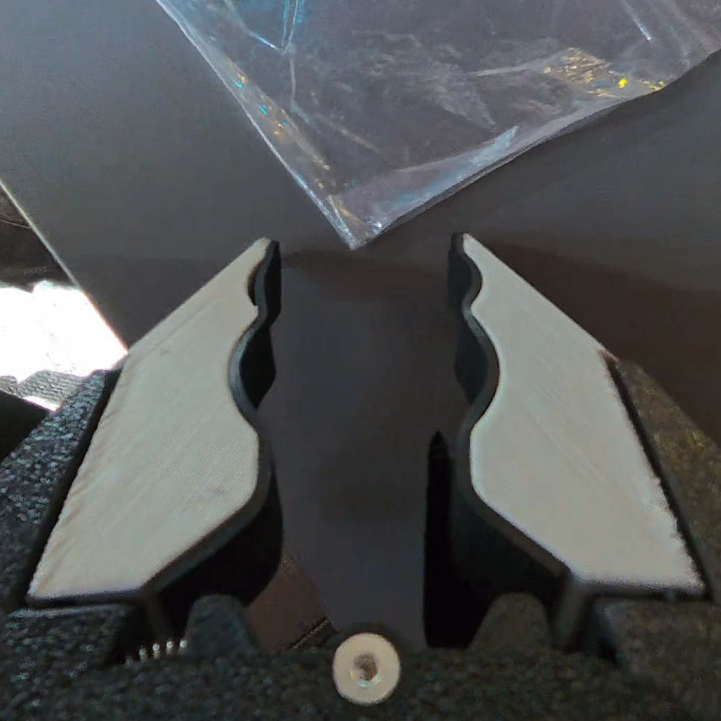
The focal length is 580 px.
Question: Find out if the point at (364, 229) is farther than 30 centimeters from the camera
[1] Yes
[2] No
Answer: [2]

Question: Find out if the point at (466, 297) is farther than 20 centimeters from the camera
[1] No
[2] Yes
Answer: [1]

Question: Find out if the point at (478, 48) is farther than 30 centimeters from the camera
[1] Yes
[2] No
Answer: [2]

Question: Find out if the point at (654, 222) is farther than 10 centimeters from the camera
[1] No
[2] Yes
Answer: [2]

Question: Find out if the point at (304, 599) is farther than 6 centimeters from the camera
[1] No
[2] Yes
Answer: [2]

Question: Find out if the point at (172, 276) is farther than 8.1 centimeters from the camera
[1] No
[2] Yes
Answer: [2]

